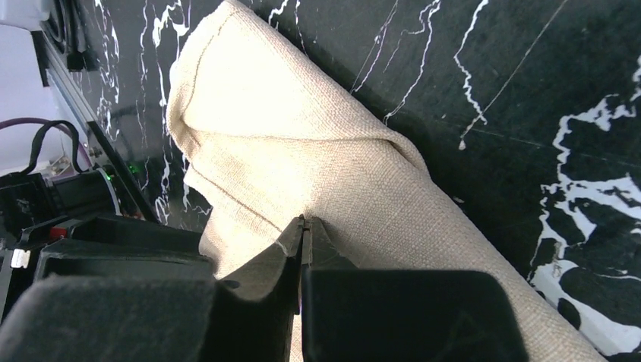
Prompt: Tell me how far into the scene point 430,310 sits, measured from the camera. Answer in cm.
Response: 3.1 centimetres

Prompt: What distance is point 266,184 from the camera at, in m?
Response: 0.153 metres

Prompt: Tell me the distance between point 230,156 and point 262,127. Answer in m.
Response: 0.037 metres

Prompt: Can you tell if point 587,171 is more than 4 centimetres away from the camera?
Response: Yep

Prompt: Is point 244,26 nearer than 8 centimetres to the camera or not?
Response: Nope

